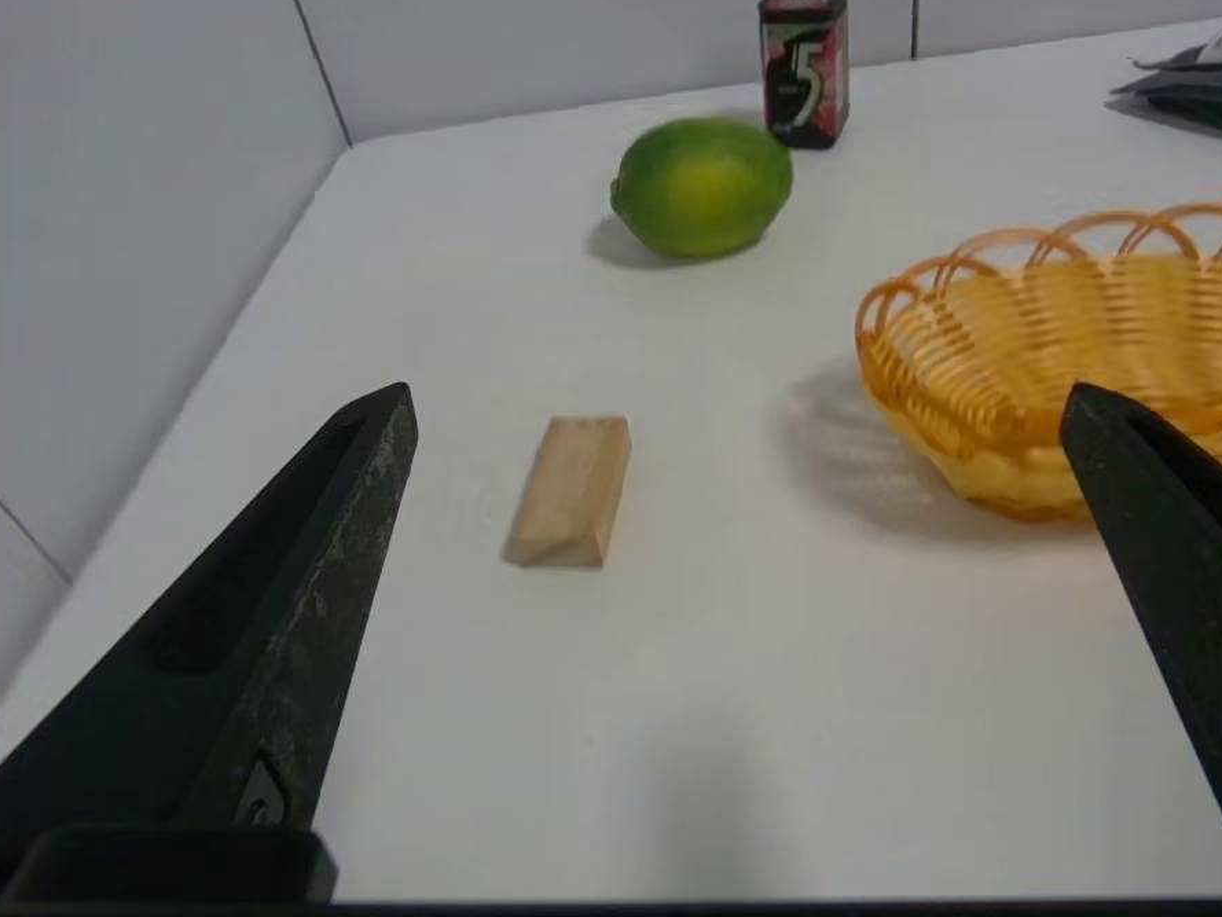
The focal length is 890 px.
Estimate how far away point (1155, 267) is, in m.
0.315
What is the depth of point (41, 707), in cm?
29.5
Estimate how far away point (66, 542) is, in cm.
35.1
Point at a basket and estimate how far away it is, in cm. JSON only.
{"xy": [1167, 347], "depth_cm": 31.6}
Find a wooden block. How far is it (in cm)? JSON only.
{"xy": [569, 492], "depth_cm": 30.7}
